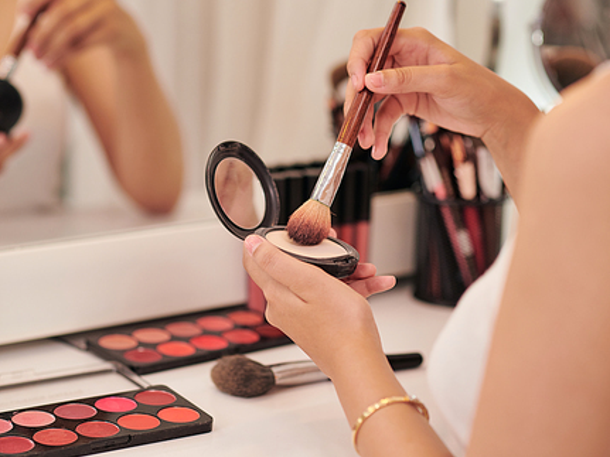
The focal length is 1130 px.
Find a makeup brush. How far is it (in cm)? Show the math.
Position in the image: (336, 164)
Endpoints: (302, 244), (401, 0)
Size in pixels = sqrt((401 - 302)^2 + (244 - 0)^2) = 263 px
True size: about 17.0 cm
Distance from the camera = focal length * true size / size in pixels = 1130 * 17.0 / 263 = 73.0 cm
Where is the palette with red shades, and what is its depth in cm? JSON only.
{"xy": [82, 425], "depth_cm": 74.0}
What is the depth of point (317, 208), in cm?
72.8
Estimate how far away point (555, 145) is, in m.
0.568
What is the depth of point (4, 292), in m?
0.870
